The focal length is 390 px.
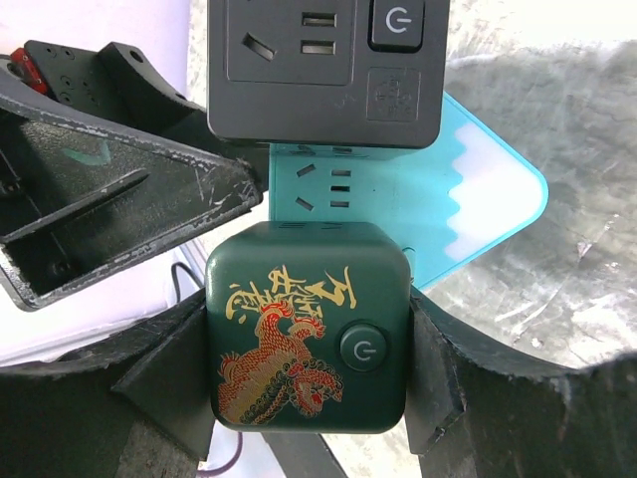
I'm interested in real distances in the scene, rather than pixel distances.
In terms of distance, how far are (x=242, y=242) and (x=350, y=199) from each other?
0.193ft

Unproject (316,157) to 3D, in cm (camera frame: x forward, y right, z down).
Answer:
(15.0, -0.4, -3.0)

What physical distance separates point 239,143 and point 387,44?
44mm

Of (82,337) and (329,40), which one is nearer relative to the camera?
(329,40)

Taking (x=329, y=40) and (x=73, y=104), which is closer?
(x=329, y=40)

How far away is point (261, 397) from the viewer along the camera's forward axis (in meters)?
0.11

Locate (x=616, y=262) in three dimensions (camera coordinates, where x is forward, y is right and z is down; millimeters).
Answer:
(166, 125, 11)

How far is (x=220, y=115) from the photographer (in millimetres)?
94

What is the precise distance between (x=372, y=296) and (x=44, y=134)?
0.377 feet

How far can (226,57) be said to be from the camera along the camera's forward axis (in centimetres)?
9.3

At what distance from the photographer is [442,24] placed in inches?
3.56

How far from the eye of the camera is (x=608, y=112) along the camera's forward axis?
0.524 feet

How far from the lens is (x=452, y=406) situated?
73 millimetres

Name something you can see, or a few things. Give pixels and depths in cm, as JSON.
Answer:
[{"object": "strip", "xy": [398, 194], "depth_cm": 15.3}]

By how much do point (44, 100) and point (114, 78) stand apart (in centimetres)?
8.5

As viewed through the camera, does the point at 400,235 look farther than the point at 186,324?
Yes

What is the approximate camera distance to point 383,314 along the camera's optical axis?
105mm

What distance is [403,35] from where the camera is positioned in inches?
3.53
